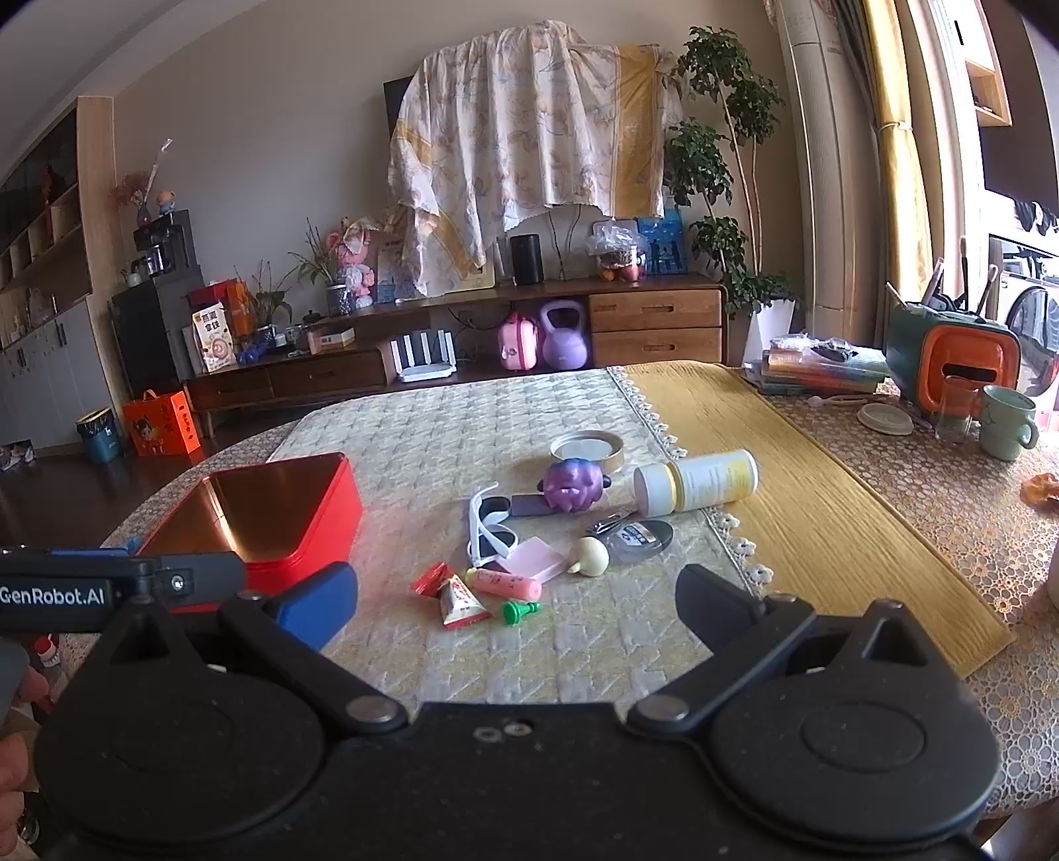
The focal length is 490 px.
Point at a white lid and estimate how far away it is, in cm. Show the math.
Location: (652, 482)
Opposite edges: (649, 464), (657, 516)
Span in pixels = √((657 - 649)² + (516 - 464)²) = 53 px
Actual span ≈ 4.3 cm
Depth = focal length × actual span / span in pixels = 490 × 4.3 / 53 = 39.8 cm
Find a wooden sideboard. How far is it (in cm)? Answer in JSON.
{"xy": [663, 318], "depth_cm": 171.3}
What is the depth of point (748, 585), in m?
0.316
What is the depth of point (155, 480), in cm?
184.4
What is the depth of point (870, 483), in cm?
40.7
